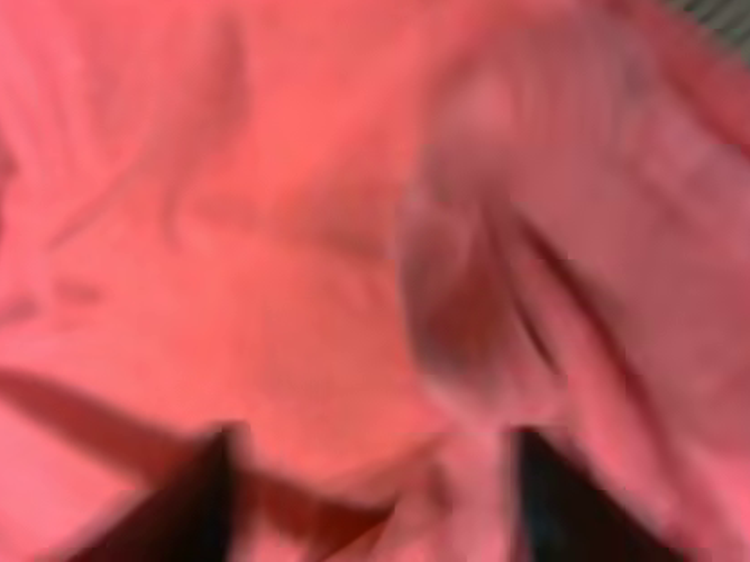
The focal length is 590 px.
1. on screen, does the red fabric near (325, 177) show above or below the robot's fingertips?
In the picture, the red fabric near (325, 177) is above the robot's fingertips.
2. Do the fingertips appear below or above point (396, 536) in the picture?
The fingertips appear above point (396, 536) in the picture.
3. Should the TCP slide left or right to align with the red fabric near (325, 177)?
Relative to the end effector, the red fabric near (325, 177) falls on the left.
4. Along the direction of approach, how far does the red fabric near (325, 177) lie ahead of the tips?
Only counting the approach direction, the red fabric near (325, 177) is forward of the fingertip plane by 68 mm.
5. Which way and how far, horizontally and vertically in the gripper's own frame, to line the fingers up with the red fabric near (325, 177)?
To center the red fabric near (325, 177) on the tool axis, the gripper moves 16 mm to the left and 23 mm up.
